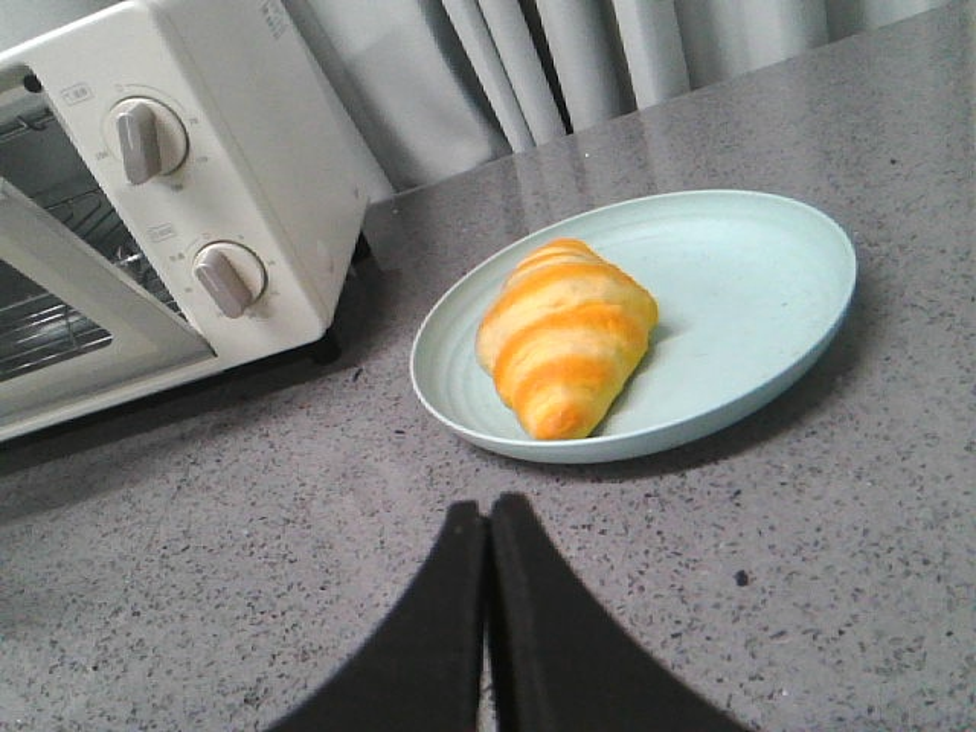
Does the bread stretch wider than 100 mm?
No

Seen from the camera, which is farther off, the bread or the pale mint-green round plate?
The pale mint-green round plate

